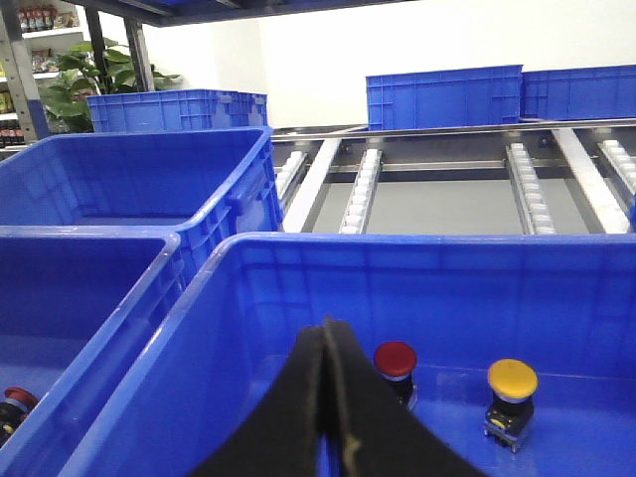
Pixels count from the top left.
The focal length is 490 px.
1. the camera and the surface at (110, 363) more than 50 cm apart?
Nope
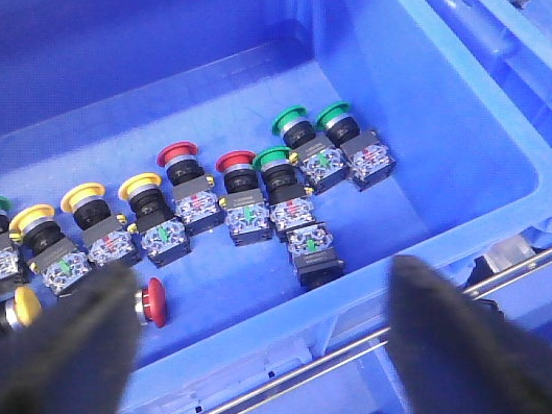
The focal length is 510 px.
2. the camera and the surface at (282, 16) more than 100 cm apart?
Nope
